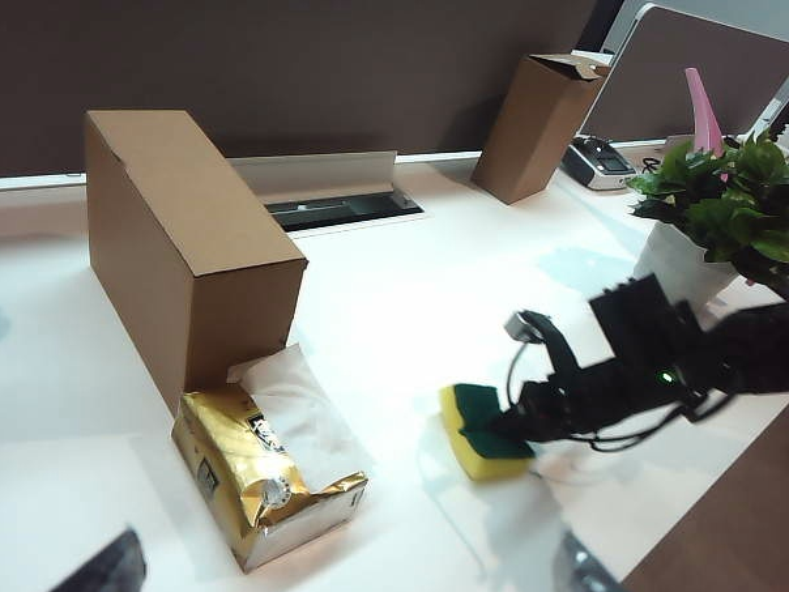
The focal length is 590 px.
Relative to where the hand is now, is the tissue pack at pixel (269,476) left or right? Answer in JSON.
Answer: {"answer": "left"}
From the tips of the fingers, how far forward along the approach axis is the tissue pack at pixel (269,476), in millimetres? Answer in JSON.
Answer: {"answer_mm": 258}
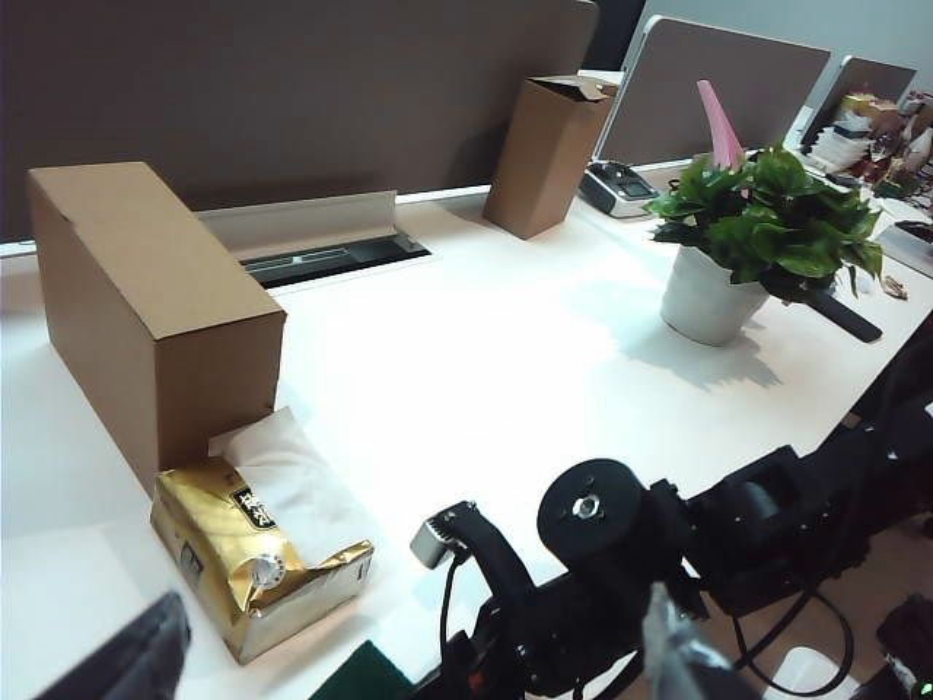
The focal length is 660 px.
Relative to where the hand is now, is the tissue pack at pixel (264,560) left or right? Answer in JSON.
Answer: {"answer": "left"}
From the tips of the fingers, how far forward along the approach axis is the tissue pack at pixel (264,560), in millimetres? Answer in JSON.
Answer: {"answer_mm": 249}
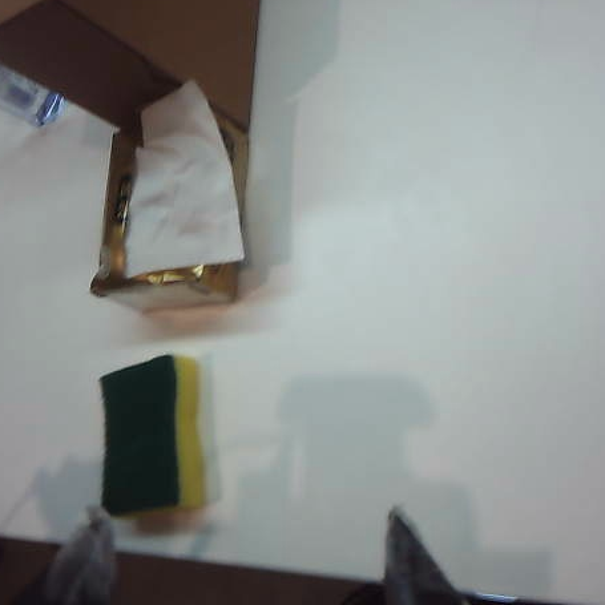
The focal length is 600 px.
Relative to where the hand is now, is the sponge at pixel (153,432) left or right? Answer in JSON.
Answer: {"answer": "left"}
From the tips of the fingers, how far forward along the approach axis is the sponge at pixel (153,432), in millimetres? Answer in JSON.
Answer: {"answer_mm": 234}
